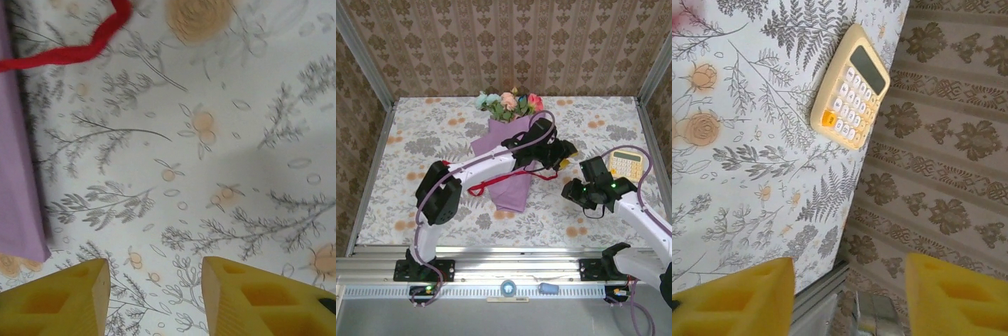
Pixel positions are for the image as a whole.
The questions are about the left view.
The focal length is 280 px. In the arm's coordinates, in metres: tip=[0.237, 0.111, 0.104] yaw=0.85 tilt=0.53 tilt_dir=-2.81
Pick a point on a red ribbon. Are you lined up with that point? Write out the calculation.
Red ribbon: at (37, 60)
Going straight down, the gripper lands at: (220, 197)
Gap right in the image ≈ -0.138 m
Gap up in the image ≈ 0.093 m
Image right, in the arm's axes = (cos(yaw), sin(yaw)) = (cos(0.85), sin(0.85)) = (0.660, 0.751)
Image up, in the arm's axes = (-sin(yaw), cos(yaw)) = (-0.751, 0.660)
Move = gap right × image right + gap up × image up = -0.138 × (0.660, 0.751) + 0.093 × (-0.751, 0.660) = (-0.161, -0.042) m
Target = tip + move = (0.237, 0.111) + (-0.161, -0.042) = (0.076, 0.069) m
Distance to move = √((-0.161)² + (-0.042)²) = 0.166 m
Lined up (within 0.02 m)? 0.166 ≥ 0.02, so no
